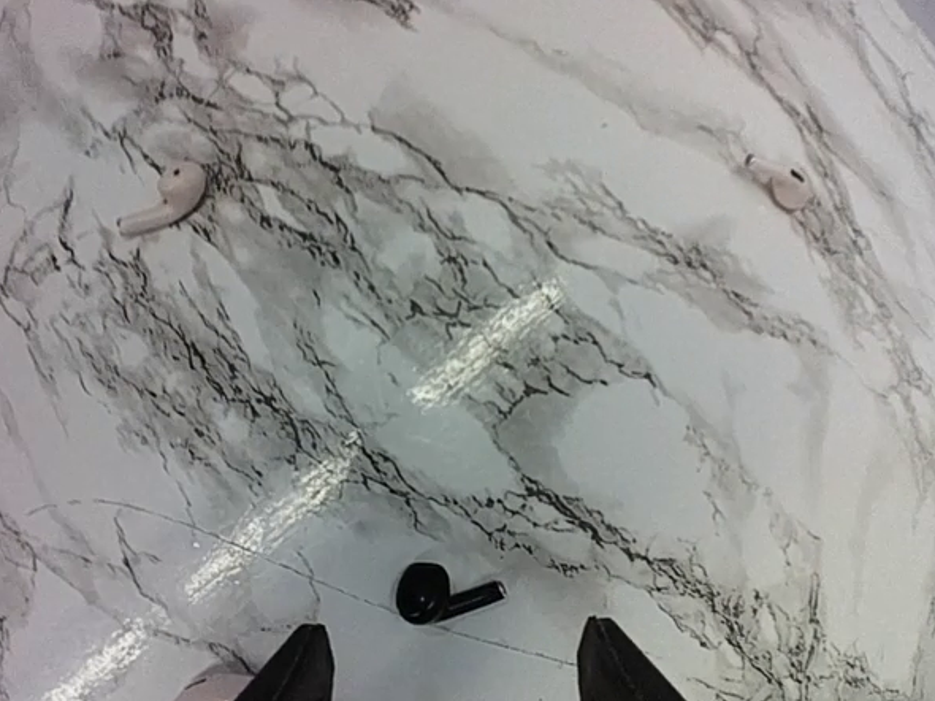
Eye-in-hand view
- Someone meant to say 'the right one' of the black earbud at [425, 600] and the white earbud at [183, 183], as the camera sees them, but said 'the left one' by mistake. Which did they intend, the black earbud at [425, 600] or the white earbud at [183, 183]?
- The black earbud.
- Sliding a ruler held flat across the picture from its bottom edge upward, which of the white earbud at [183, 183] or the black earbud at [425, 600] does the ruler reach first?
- The black earbud.
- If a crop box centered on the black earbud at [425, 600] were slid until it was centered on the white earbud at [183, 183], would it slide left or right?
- Left.
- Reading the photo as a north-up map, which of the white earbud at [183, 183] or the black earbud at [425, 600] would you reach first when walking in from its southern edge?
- The black earbud.
